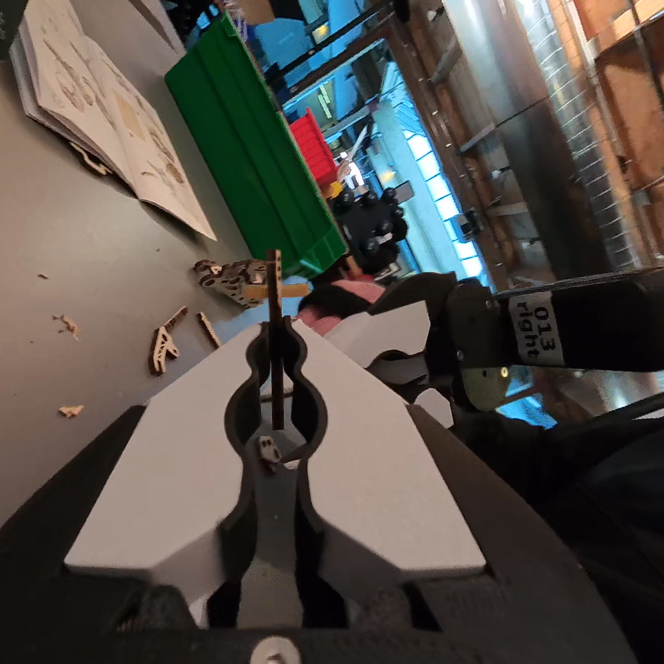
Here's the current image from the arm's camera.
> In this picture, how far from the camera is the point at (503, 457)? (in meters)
approx. 0.417 m
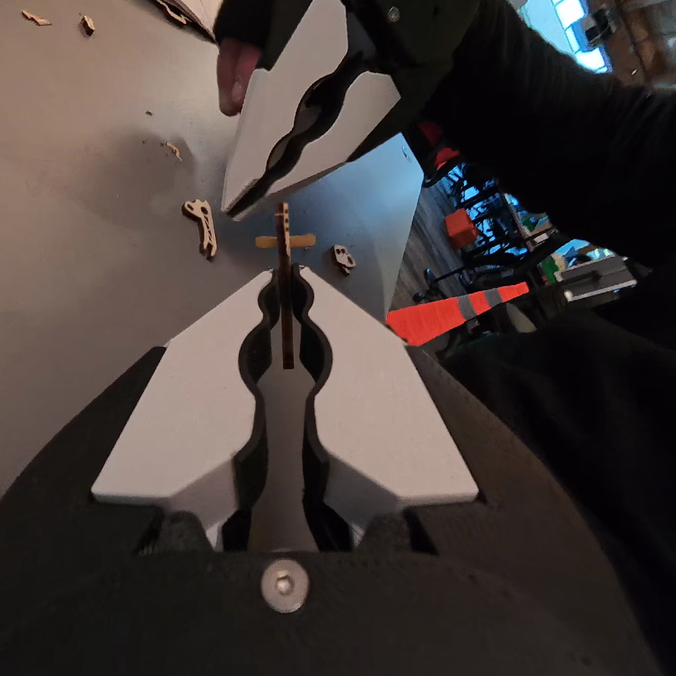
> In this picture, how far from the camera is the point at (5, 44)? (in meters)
approx. 0.133 m
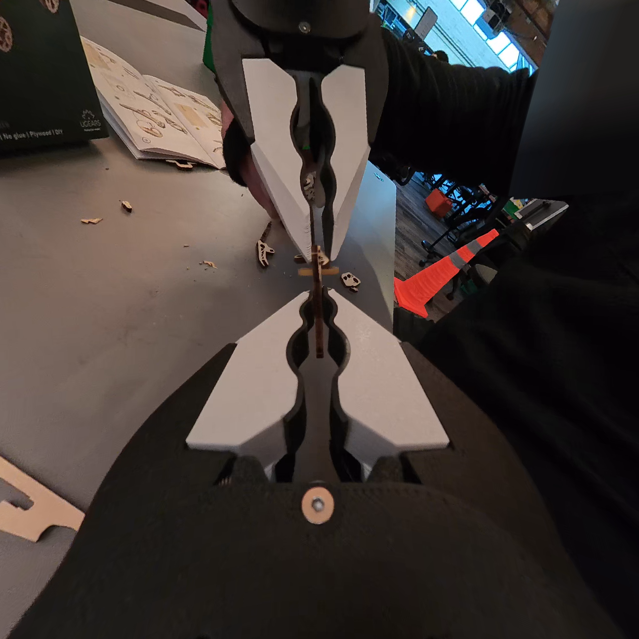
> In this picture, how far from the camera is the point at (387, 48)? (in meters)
approx. 0.228 m
